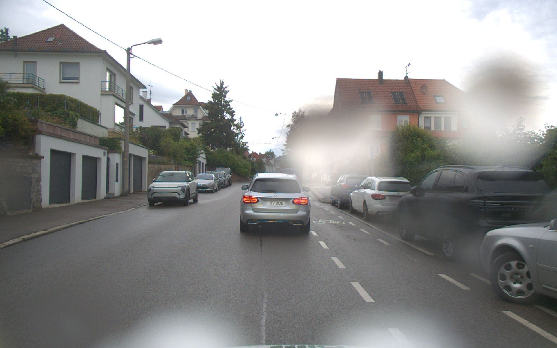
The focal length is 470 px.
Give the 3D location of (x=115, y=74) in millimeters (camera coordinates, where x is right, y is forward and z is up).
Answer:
(-15741, 44047, 8700)

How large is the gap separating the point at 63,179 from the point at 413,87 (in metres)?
48.0

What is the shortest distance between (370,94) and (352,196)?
4136 centimetres

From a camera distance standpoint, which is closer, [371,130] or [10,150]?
[10,150]

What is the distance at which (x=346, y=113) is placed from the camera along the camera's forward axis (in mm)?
55675

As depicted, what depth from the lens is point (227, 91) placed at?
74606mm

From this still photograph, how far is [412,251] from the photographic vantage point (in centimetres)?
938

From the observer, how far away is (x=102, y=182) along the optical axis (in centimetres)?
2363

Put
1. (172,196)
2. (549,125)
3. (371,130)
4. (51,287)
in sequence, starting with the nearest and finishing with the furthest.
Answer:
(51,287) < (549,125) < (172,196) < (371,130)

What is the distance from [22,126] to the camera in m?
16.4

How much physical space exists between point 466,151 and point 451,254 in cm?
940

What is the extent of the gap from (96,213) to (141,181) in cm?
1572

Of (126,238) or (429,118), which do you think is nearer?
(126,238)

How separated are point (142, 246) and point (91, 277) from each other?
8.84 feet

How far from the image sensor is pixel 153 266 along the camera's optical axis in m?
7.72

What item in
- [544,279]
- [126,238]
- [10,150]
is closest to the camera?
[544,279]

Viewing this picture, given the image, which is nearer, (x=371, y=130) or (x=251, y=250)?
(x=251, y=250)

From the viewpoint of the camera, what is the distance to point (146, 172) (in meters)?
32.8

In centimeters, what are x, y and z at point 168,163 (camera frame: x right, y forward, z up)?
(-997, 4067, 67)

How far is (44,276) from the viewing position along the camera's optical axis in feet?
23.9

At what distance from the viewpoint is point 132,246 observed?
9.97 metres

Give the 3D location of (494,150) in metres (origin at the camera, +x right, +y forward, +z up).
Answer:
(6.86, 15.21, 0.64)

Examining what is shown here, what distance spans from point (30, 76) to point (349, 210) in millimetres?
33331
